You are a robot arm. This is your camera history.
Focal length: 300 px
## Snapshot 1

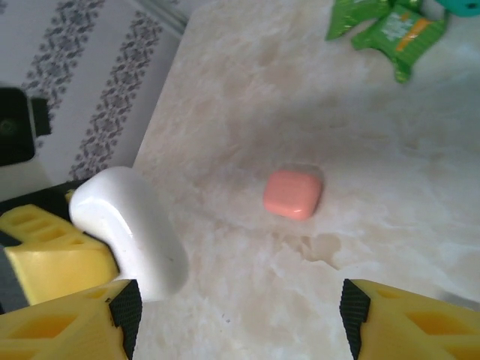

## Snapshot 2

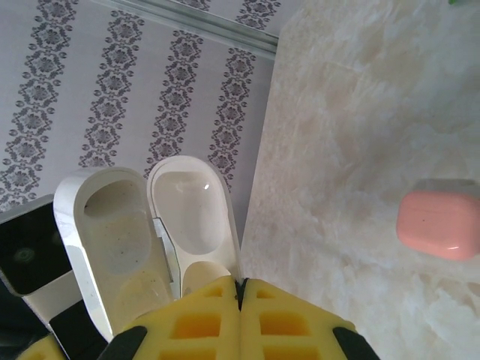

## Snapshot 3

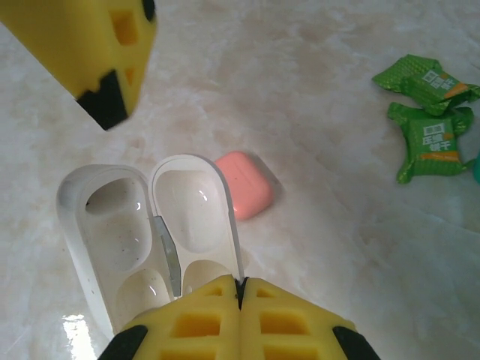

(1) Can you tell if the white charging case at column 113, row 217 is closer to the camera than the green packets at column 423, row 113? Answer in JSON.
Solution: {"value": true}
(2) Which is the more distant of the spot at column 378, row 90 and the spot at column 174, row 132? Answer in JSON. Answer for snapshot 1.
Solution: {"value": "spot at column 174, row 132"}
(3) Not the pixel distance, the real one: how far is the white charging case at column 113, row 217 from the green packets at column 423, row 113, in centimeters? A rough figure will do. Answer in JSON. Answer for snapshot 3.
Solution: {"value_cm": 29}
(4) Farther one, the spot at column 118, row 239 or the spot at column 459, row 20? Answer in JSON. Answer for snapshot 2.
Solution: {"value": "spot at column 459, row 20"}
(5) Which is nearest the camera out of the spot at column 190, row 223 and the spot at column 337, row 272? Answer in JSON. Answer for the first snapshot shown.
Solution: {"value": "spot at column 337, row 272"}
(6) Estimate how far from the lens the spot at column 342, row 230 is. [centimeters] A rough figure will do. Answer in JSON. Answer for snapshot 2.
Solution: {"value_cm": 32}
